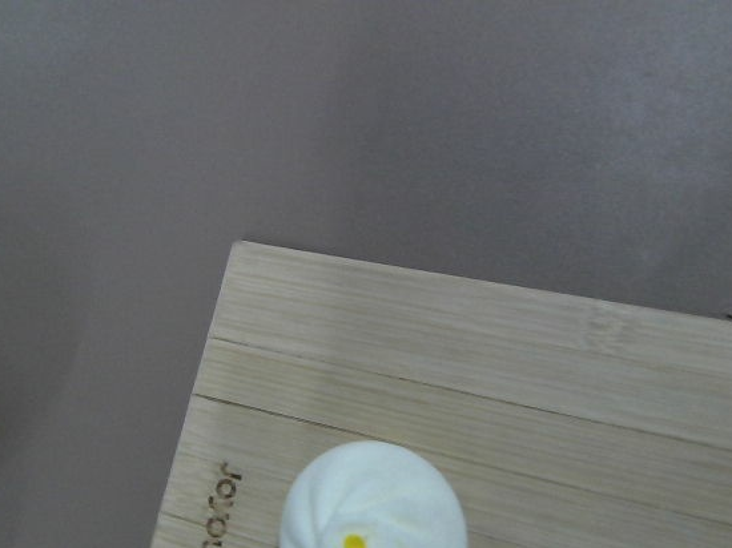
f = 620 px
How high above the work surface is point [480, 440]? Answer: 17 millimeters
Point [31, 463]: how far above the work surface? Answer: 0 millimeters
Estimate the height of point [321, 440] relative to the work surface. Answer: 17 millimeters
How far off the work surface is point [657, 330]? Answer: 16 millimeters
